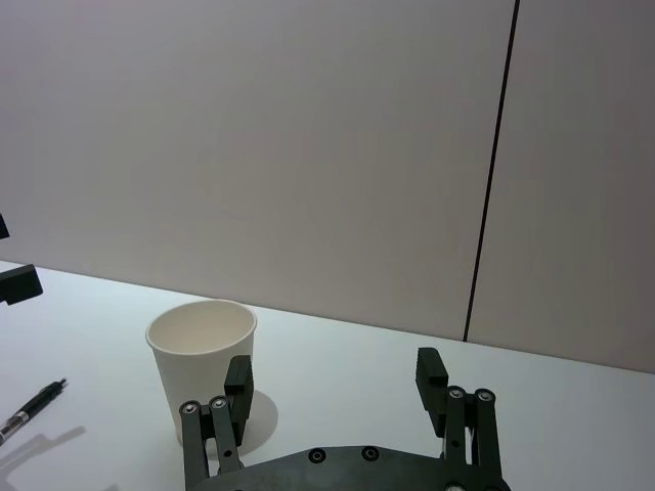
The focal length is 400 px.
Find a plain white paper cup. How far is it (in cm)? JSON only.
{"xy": [194, 340], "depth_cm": 37.1}
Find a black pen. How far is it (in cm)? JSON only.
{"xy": [51, 391], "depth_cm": 41.1}
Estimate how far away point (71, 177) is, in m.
0.61
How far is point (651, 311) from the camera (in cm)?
43.7
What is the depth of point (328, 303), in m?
0.56
